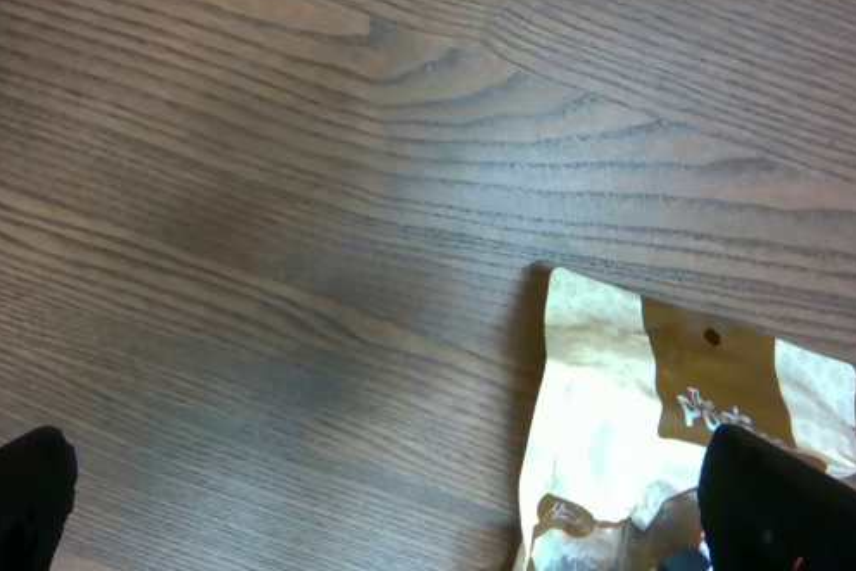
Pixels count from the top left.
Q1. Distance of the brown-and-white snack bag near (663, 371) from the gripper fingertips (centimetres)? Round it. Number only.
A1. 18

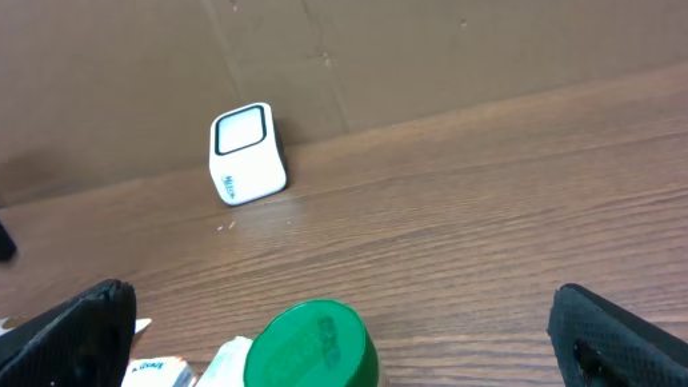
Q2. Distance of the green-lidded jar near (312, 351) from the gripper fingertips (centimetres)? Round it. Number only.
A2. 14

